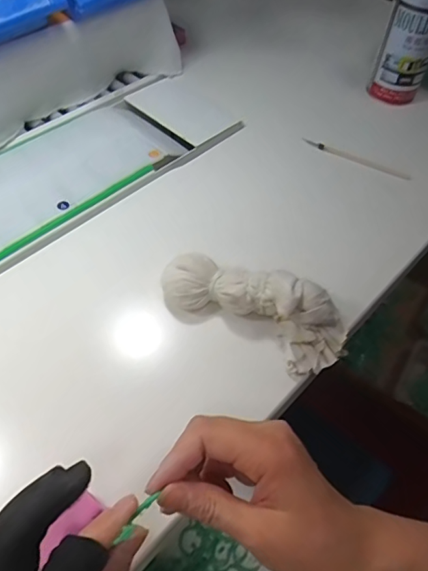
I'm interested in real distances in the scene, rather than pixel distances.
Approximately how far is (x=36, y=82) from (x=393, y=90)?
1.406 feet

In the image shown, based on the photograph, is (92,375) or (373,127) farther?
(92,375)

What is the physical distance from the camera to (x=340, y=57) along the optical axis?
2.163 ft

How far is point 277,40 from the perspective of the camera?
2.573ft

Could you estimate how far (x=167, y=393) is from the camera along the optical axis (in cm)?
79.4

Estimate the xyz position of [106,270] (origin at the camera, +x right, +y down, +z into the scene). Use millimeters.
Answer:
(-166, -24, 750)

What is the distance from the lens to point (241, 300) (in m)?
0.388

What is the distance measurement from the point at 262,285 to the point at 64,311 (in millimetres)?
444

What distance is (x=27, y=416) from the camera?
72.0 cm

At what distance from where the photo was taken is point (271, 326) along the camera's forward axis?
402 millimetres

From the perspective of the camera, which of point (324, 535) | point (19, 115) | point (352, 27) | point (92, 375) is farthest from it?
point (92, 375)

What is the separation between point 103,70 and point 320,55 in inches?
12.51

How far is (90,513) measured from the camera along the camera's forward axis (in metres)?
0.298

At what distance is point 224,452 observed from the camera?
0.259 m

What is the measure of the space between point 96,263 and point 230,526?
54.8 cm

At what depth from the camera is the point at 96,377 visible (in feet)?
2.512

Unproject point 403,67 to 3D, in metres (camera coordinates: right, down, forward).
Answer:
(0.234, -0.269, 0.579)

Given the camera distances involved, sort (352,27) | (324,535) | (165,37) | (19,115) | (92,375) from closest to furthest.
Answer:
(324,535), (19,115), (165,37), (352,27), (92,375)

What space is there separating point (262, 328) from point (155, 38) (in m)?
0.411

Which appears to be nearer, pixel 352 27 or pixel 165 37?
pixel 165 37

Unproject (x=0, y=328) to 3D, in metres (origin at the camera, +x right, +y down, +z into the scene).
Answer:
(-0.307, 0.062, 0.705)

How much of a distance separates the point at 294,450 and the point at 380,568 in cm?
7.5

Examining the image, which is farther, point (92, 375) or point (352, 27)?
point (92, 375)
